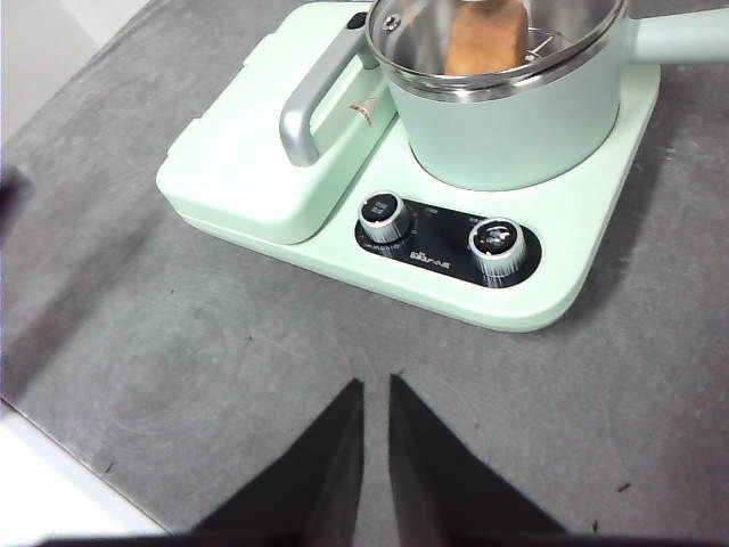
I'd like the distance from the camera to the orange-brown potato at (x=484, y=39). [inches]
13.7
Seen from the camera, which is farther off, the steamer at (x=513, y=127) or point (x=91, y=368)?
point (x=91, y=368)
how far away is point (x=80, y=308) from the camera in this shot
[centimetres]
50.8
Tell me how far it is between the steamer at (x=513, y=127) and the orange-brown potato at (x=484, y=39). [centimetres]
7.9
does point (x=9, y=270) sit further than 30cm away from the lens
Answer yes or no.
yes
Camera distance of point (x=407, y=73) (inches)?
12.2
